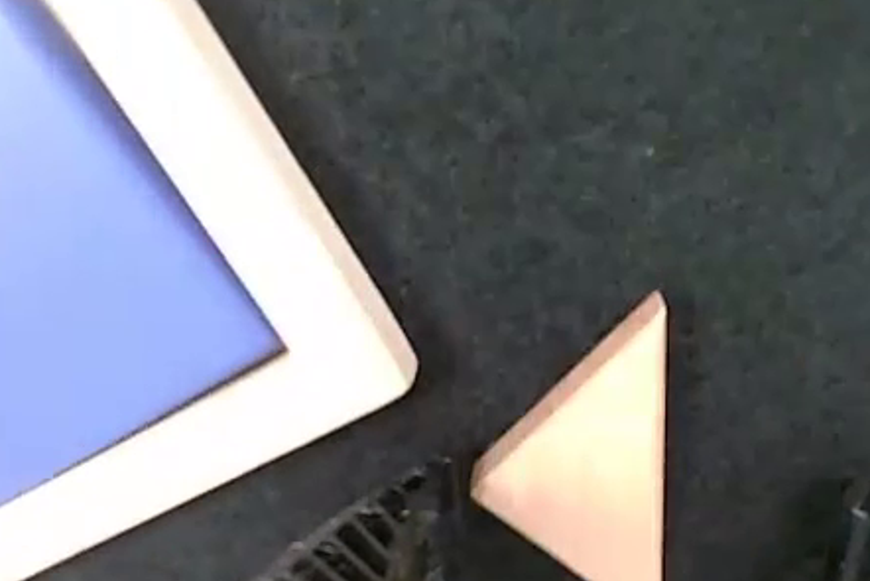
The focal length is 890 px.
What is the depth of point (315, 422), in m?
0.123
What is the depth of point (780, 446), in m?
0.130
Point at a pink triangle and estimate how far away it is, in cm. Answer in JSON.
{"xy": [595, 475], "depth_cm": 12.5}
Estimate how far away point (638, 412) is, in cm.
12.1
